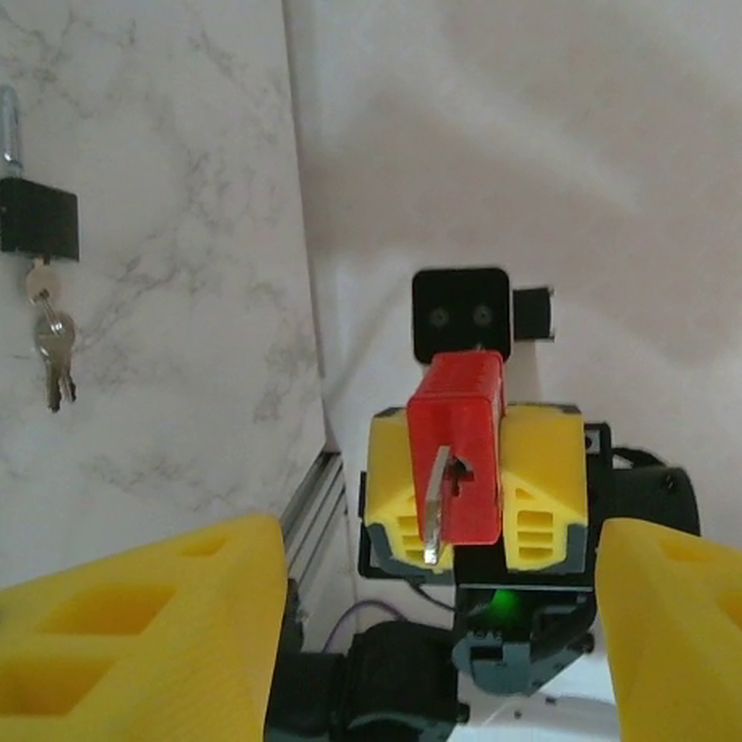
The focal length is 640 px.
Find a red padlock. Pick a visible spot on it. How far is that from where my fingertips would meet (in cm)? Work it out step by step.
Where the fingertips would meet: pixel (442, 550), depth ≈ 9.5 cm
Red padlock: pixel (463, 445), depth ≈ 15.3 cm
Ahead = object depth − fingertip depth = 15.3 − 9.5 = 5.8 cm
Right of the fingertips ≈ 0.6 cm
Down from the fingertips ≈ -0.7 cm
Total distance = √(ahead² + right² + down²) = √(5.8² + 0.6² + (-0.7)²) = 5.9 cm
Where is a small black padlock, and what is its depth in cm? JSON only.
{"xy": [37, 219], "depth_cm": 24.2}
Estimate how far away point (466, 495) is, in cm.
15.5
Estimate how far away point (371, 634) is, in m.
0.450
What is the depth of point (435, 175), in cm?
64.8
